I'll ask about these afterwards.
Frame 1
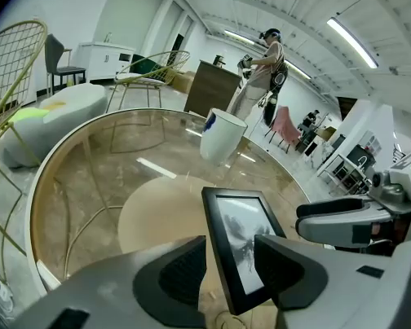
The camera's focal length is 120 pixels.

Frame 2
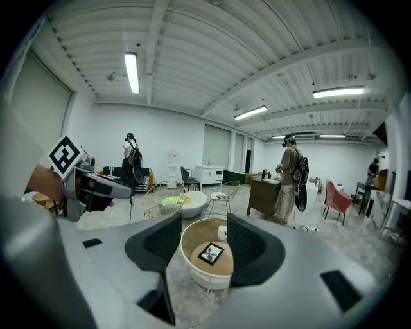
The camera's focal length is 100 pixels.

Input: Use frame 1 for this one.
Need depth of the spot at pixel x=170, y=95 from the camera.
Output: Around 258 cm.
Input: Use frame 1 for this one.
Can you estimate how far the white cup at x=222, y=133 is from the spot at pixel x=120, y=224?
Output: About 37 cm.
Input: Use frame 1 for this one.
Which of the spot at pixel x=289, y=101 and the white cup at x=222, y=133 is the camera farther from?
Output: The spot at pixel x=289, y=101, by depth.
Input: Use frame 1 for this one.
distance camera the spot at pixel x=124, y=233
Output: The depth is 29 cm.
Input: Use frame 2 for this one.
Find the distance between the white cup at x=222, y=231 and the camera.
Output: The camera is 61 cm from the white cup at x=222, y=231.
